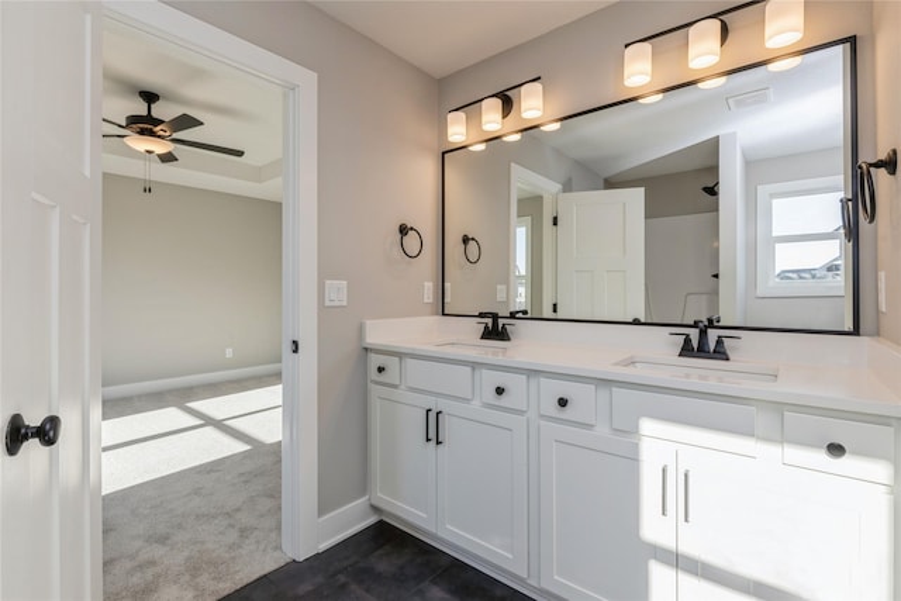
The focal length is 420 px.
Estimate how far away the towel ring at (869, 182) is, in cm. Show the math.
Edge pixels: (895, 148), (867, 223)
Real span ≈ 22.4 cm
Apparent span = √((895 − 867)² + (223 − 148)²) = 80 px
Depth = focal length × real span ÷ apparent span = 420 × 22.4 ÷ 80 = 117.6 cm
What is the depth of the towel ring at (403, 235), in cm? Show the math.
Edge pixels: (411, 225), (411, 259)
Real span ≈ 18.6 cm
Apparent span = 259 − 225 = 34 px
Depth = focal length × real span ÷ apparent span = 420 × 18.6 ÷ 34 = 229.8 cm
